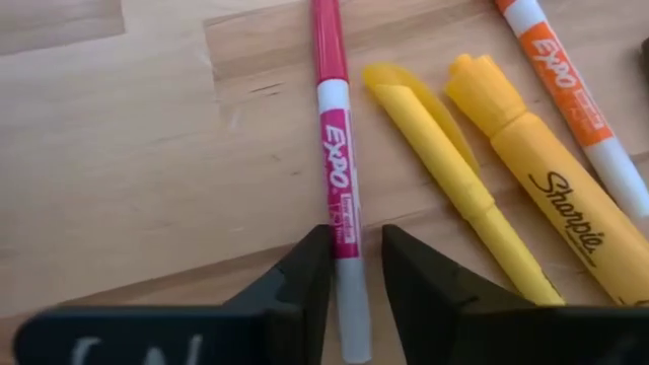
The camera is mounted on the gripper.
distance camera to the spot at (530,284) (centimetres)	10
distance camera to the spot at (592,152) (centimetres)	10
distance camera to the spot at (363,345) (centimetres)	10
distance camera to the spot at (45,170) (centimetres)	11
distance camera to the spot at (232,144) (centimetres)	11
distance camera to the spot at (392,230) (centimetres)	10
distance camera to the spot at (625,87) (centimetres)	11
